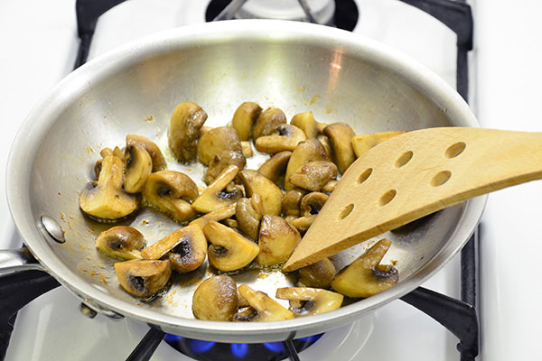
What's the 3D distance the sliced mushroom at (310, 300) to pixel (309, 31)? -> Around 199 mm, point to point.
hey which is further back, pixel (229, 56) or the sliced mushroom at (310, 300) -> I'd go with pixel (229, 56).
Would you say pixel (309, 31) or pixel (357, 272) is farther from the camera? -> Probably pixel (309, 31).
